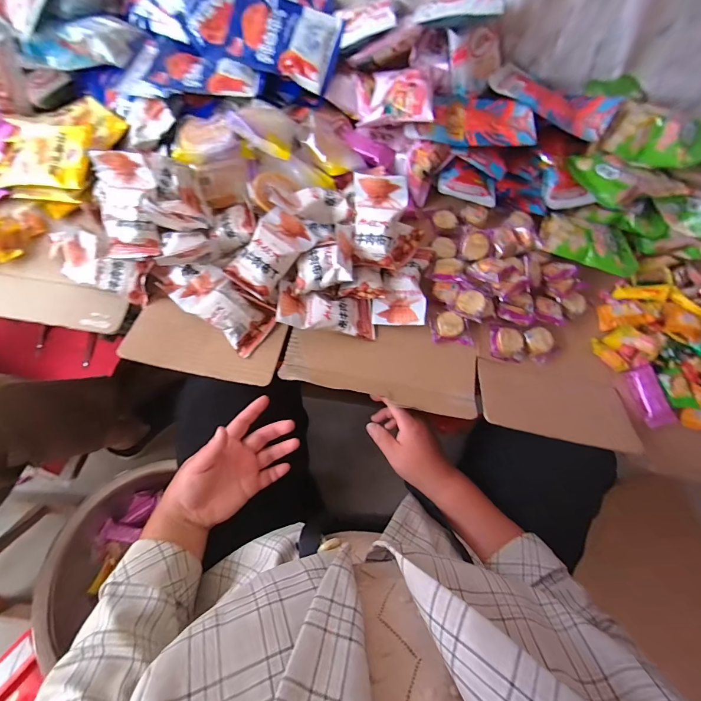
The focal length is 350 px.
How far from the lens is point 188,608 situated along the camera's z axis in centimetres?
36.8

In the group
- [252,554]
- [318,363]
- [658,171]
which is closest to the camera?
[252,554]

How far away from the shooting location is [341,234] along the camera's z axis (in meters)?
0.483

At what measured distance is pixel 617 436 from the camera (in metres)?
0.501

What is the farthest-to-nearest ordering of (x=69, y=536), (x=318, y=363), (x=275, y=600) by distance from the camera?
(x=69, y=536) > (x=318, y=363) > (x=275, y=600)

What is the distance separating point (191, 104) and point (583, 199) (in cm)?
64.1

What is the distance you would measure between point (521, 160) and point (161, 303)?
24.62 inches

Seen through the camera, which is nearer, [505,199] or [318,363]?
[318,363]

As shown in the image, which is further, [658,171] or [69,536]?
[69,536]

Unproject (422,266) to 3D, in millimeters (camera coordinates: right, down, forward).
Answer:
(109, -128, 530)

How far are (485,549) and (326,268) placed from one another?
40.8 cm

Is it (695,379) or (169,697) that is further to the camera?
(695,379)

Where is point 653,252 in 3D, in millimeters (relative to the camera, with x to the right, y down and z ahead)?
(512, -166, 588)

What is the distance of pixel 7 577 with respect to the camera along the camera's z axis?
0.827 meters

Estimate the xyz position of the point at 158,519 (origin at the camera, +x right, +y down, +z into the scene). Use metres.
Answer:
(-0.219, 0.193, 0.397)

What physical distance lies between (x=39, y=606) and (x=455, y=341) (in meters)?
0.938

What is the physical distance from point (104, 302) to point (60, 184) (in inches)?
7.32

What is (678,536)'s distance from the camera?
633mm

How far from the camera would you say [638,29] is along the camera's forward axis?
53.0cm

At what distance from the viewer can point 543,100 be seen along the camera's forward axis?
1.895 feet

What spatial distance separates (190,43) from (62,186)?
0.303 meters

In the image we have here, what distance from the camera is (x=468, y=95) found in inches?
22.15

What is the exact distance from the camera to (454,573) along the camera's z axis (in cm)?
29.1
